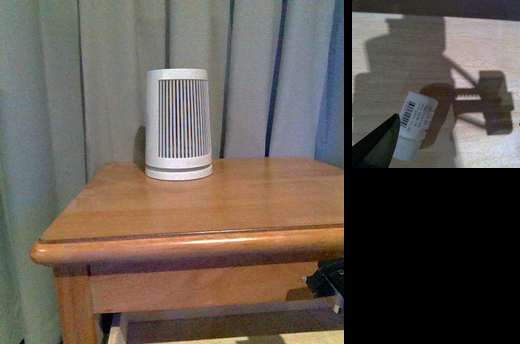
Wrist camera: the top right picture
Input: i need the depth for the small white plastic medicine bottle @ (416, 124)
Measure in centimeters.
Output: ~12.4 cm
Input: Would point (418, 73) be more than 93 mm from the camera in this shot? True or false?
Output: true
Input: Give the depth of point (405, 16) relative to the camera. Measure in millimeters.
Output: ~175 mm
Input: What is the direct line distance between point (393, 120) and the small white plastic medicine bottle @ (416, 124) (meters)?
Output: ~0.035 m
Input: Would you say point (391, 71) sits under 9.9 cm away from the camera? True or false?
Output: false
